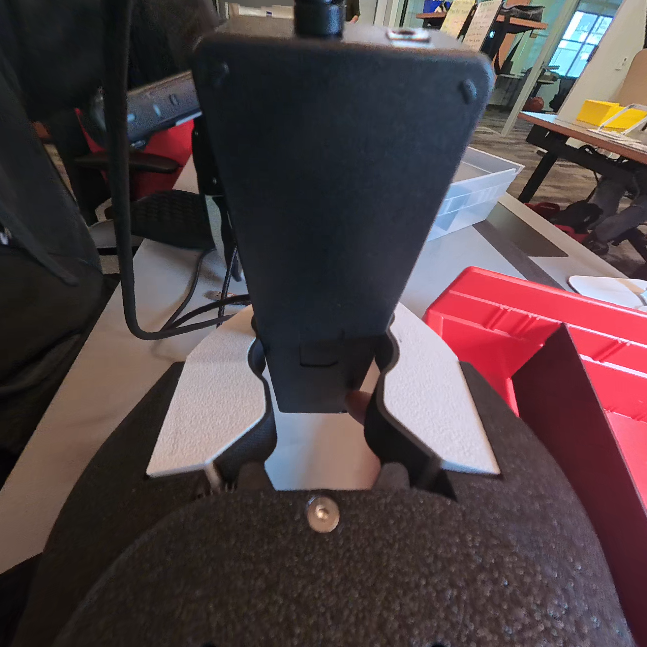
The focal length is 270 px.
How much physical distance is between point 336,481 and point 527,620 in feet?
0.58

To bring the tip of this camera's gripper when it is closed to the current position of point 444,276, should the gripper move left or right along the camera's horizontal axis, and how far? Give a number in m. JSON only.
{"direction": "right", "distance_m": 0.177}

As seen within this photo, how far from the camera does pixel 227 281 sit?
1.019 feet

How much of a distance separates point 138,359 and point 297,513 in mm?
260

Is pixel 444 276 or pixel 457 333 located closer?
pixel 457 333

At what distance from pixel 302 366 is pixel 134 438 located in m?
0.06

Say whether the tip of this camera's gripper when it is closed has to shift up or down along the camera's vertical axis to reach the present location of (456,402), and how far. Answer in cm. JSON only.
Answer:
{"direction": "down", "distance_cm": 3.0}

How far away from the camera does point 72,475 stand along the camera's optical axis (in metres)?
0.18

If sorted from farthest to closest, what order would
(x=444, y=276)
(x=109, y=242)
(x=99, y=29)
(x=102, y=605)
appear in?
(x=109, y=242)
(x=444, y=276)
(x=99, y=29)
(x=102, y=605)

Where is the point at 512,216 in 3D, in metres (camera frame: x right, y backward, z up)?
(0.400, -0.575, 0.226)

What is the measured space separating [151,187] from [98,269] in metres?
0.56

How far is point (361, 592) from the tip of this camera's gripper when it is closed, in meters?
0.11

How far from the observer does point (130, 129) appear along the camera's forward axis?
0.604ft

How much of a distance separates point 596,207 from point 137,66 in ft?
7.95

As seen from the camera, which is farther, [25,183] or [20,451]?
[25,183]

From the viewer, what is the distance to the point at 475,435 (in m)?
0.07

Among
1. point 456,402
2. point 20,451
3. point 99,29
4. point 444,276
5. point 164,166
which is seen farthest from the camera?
point 164,166

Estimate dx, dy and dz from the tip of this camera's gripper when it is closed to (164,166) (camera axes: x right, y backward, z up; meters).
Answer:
(-0.400, -0.540, 0.388)

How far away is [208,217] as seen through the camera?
0.948ft

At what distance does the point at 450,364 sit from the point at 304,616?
73 mm

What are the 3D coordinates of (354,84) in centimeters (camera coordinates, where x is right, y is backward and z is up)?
(0.5, -4.2, 3.7)

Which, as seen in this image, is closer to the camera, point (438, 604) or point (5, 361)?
point (438, 604)

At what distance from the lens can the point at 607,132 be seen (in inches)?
59.07

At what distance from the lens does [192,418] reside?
0.234 ft

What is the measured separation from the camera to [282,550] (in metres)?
0.04

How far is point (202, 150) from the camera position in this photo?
245 mm

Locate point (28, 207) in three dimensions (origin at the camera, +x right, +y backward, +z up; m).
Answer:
(-0.284, -0.261, 0.112)
